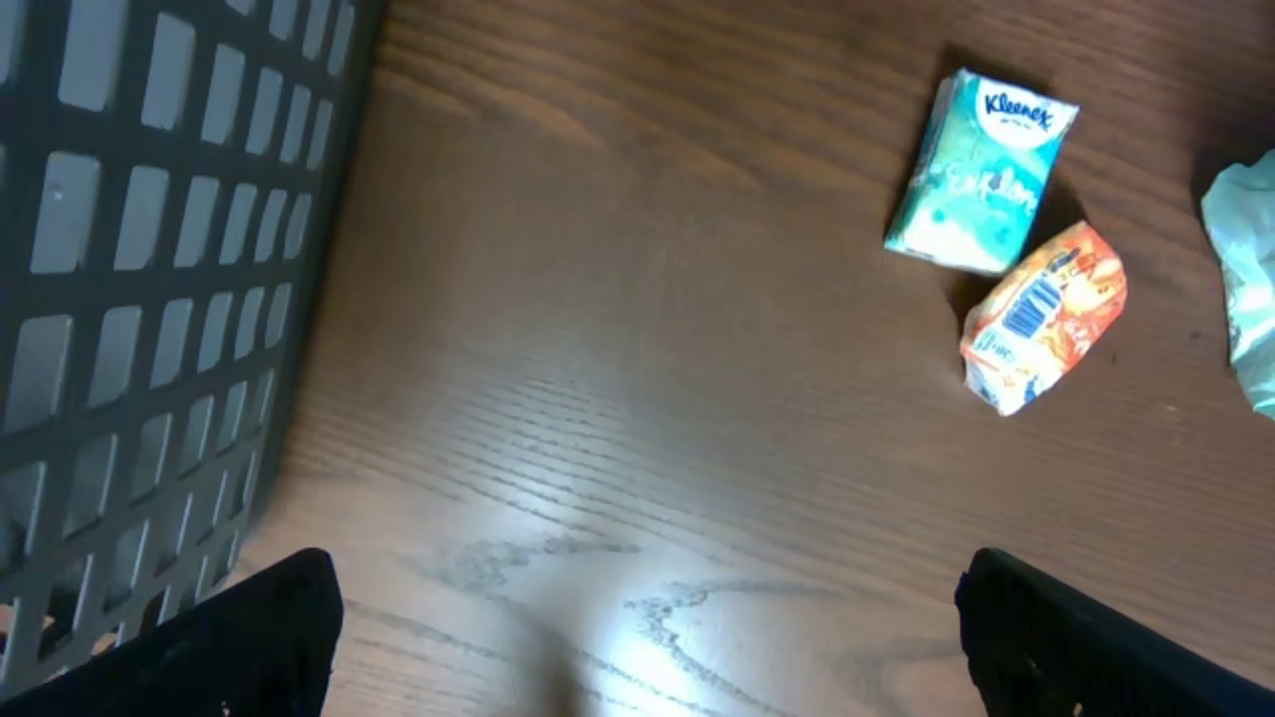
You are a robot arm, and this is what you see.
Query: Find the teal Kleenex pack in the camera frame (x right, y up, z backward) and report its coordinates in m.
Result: [0.143, 0.093, -0.257]
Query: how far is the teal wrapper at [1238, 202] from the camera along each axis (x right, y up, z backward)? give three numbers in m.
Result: [0.254, 0.067, -0.273]
